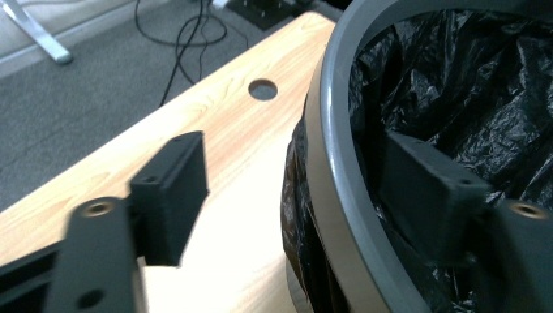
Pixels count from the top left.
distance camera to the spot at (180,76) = 1.32 metres
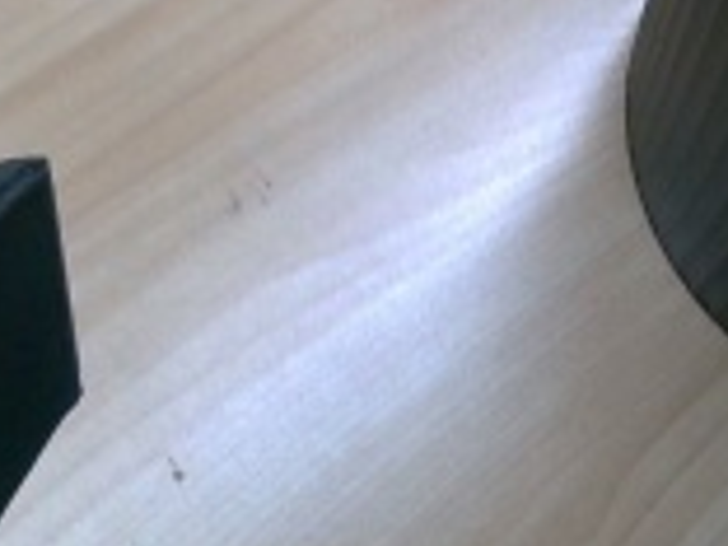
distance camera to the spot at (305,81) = 0.32 metres
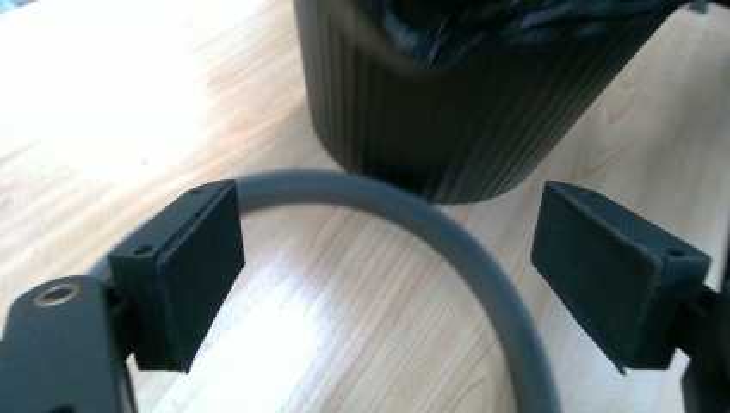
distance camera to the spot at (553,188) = 0.09 metres
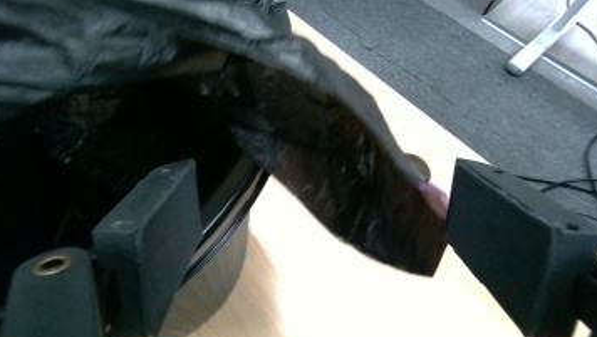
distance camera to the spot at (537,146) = 1.28 metres
